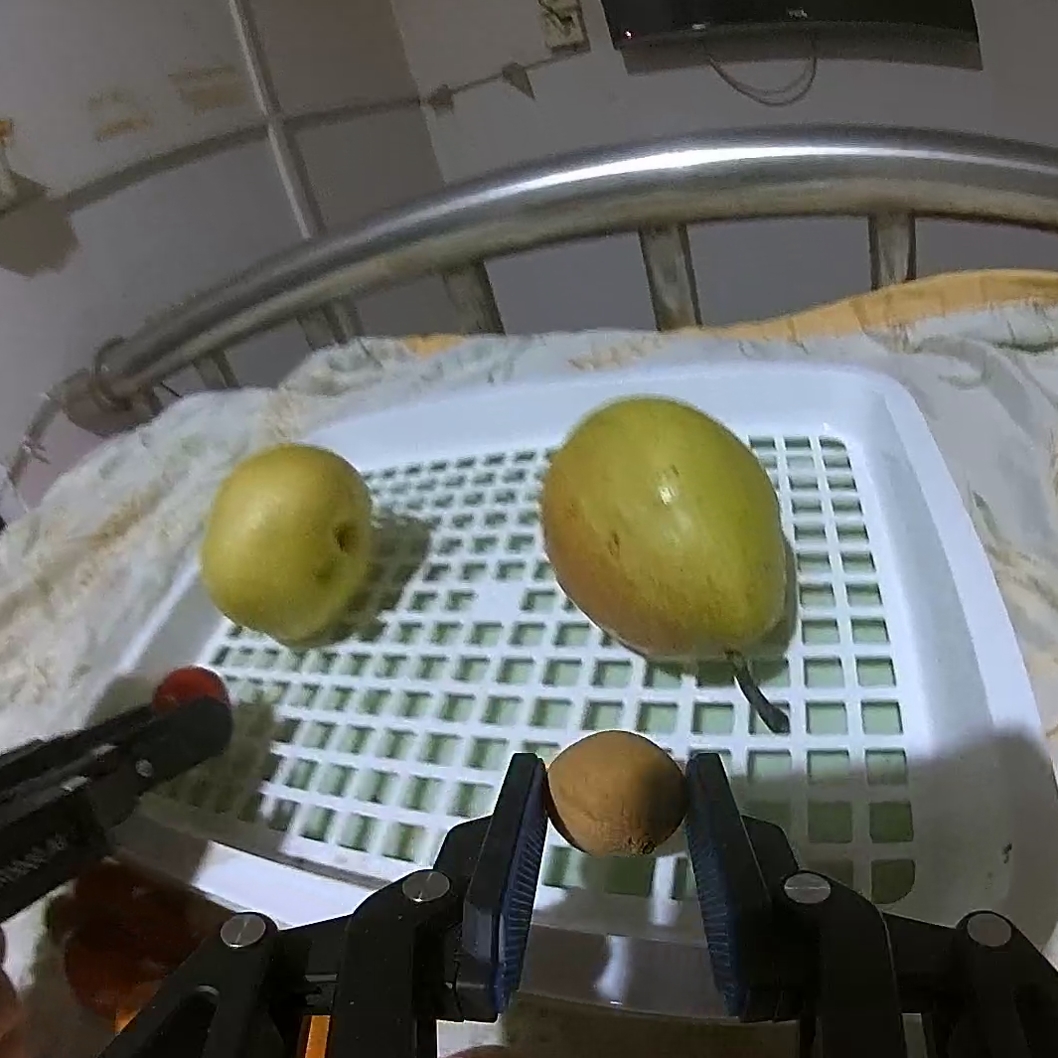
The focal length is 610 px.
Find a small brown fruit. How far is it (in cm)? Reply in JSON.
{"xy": [615, 791], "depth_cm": 11.2}
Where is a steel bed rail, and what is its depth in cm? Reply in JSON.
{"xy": [711, 175], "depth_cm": 27.7}
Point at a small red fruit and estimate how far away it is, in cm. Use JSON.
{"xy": [191, 687], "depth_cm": 16.9}
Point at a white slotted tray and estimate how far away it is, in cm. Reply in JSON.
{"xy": [989, 586], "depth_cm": 14.5}
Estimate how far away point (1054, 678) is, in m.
0.146
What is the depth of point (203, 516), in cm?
33.2
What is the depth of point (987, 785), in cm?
11.5
